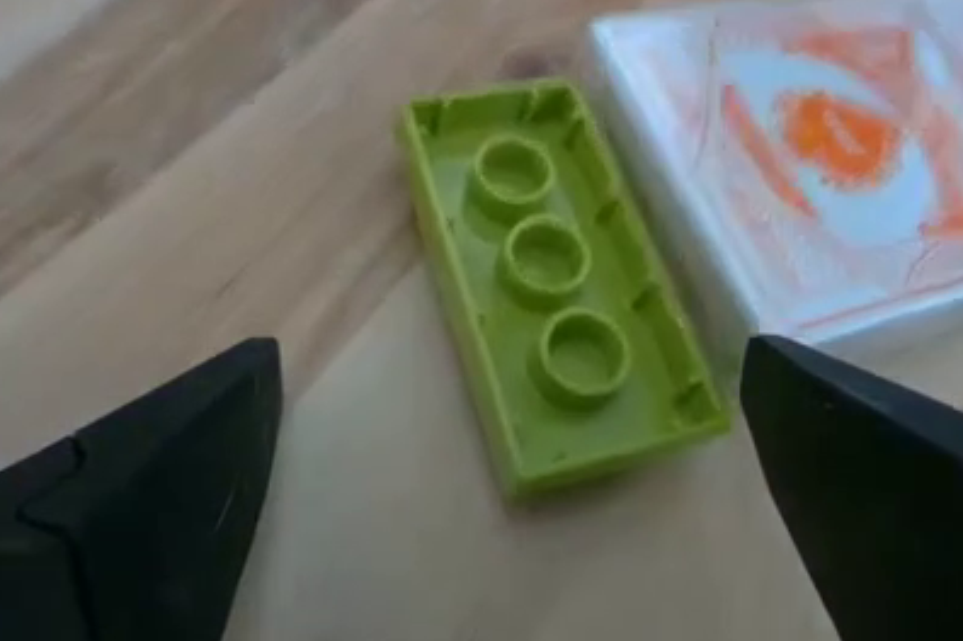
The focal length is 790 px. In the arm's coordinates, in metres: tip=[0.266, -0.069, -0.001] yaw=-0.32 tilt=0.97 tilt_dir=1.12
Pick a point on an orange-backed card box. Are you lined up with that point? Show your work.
Orange-backed card box: pixel (859, 159)
Spot straight below the gripper: (526, 375)
Offset right in the image ≈ 0.056 m
Offset up in the image ≈ 0.038 m
Image right, in the arm's axes = (cos(yaw), sin(yaw)) = (cos(-0.32), sin(-0.32)) = (0.949, -0.315)
Image up, in the arm's axes = (-sin(yaw), cos(yaw)) = (0.315, 0.949)
Move = offset right × image right + offset up × image up = 0.056 × (0.949, -0.315) + 0.038 × (0.315, 0.949) = (0.065, 0.018) m
New position = tip + move = (0.266, -0.069) + (0.065, 0.018) = (0.331, -0.051) m
Distance to move = √(0.065² + 0.018²) = 0.067 m
Lined up (within 0.02 m)? 0.067 ≥ 0.02, so no
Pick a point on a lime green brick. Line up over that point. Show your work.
Lime green brick: pixel (563, 280)
Spot straight below the gripper: (526, 375)
Offset right in the image ≈ 0.006 m
Offset up in the image ≈ 0.016 m
Image right, in the arm's axes = (cos(yaw), sin(yaw)) = (cos(-0.32), sin(-0.32)) = (0.949, -0.315)
Image up, in the arm's axes = (-sin(yaw), cos(yaw)) = (0.315, 0.949)
Move = offset right × image right + offset up × image up = 0.006 × (0.949, -0.315) + 0.016 × (0.315, 0.949) = (0.011, 0.013) m
New position = tip + move = (0.266, -0.069) + (0.011, 0.013) = (0.277, -0.056) m
Distance to move = √(0.011² + 0.013²) = 0.017 m
Lined up already (within 0.02 m)? 0.017 < 0.02, so yes
